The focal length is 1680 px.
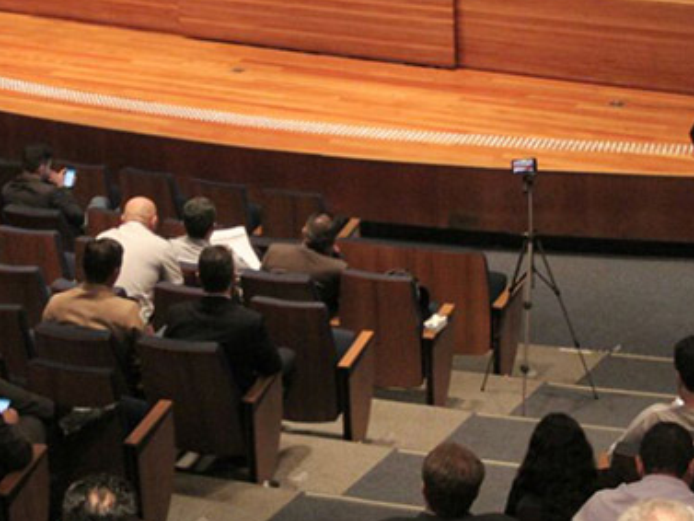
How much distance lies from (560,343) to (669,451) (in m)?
3.07

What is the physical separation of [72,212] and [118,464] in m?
2.39

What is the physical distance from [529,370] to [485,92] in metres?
2.41

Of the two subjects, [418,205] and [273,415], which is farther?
[418,205]

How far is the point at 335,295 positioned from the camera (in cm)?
598

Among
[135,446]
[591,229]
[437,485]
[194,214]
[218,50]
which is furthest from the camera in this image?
[218,50]

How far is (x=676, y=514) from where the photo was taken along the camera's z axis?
2.92 metres

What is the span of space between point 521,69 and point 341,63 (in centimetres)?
100

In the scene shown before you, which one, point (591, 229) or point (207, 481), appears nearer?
point (207, 481)

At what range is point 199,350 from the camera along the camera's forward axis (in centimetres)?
485

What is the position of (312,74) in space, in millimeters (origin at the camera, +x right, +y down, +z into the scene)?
(-187, -991, 8927)

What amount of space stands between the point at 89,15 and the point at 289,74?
1707 millimetres

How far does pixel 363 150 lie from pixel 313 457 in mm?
2633

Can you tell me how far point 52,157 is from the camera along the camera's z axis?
25.8 ft

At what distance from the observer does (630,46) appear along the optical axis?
8381 mm

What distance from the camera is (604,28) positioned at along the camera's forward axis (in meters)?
8.40

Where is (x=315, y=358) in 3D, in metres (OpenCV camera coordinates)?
(-0.10, 0.31, 5.40)

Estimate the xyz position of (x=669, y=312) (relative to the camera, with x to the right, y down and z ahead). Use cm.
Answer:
(133, 21, 699)

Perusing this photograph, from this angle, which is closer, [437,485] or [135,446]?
[437,485]

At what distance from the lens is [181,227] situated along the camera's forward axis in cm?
666

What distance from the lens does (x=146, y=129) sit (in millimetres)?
8116

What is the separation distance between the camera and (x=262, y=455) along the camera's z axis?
5.08 metres

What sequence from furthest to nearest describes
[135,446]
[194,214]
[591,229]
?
[591,229]
[194,214]
[135,446]
